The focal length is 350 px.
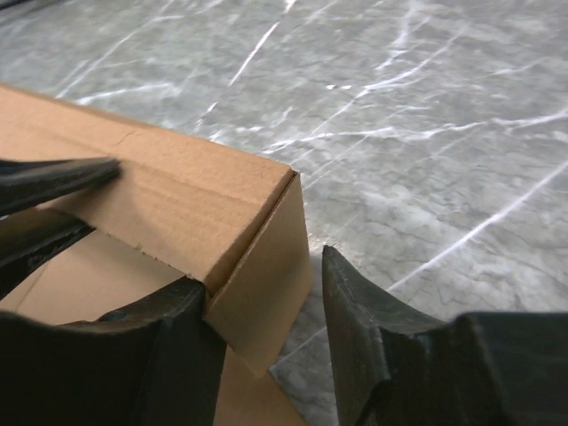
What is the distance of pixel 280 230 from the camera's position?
12.0cm

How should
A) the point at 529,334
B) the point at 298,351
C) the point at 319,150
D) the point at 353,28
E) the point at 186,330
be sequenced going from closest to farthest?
the point at 529,334 < the point at 186,330 < the point at 298,351 < the point at 319,150 < the point at 353,28

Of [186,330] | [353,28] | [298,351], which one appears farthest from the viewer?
[353,28]

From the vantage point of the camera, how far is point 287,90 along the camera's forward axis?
0.236 metres

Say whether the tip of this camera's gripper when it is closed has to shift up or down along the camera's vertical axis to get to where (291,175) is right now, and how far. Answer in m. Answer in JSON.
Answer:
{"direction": "up", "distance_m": 0.030}

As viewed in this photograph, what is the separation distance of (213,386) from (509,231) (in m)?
0.155

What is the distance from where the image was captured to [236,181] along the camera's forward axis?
0.114 metres

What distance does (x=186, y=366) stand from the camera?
82 millimetres

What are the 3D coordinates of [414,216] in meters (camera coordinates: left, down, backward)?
(-0.066, 0.003, -0.188)

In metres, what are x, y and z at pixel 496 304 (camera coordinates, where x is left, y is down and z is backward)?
(-0.098, 0.045, -0.164)

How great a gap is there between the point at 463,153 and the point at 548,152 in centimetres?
4.1

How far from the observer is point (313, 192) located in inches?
8.16

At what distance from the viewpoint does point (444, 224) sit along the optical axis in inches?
7.17

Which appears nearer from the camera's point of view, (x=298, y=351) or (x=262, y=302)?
(x=262, y=302)

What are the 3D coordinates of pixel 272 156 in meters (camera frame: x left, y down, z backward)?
(0.012, -0.035, -0.223)

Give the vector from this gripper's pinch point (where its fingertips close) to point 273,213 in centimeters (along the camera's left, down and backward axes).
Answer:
(0.0, -1.8, 3.8)

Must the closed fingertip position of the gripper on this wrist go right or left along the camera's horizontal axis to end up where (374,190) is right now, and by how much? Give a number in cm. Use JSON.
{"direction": "right", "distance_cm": 5.3}

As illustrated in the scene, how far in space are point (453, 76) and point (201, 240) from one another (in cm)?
18.5

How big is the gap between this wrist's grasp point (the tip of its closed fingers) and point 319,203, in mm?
63

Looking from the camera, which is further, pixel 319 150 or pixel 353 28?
pixel 353 28

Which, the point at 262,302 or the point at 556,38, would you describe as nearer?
the point at 262,302

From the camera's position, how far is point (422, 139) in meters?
0.200

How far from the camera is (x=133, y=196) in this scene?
118mm

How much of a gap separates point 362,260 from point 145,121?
18.9cm

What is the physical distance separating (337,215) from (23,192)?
0.145 meters

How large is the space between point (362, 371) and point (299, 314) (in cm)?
12.2

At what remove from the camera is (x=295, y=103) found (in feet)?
0.759
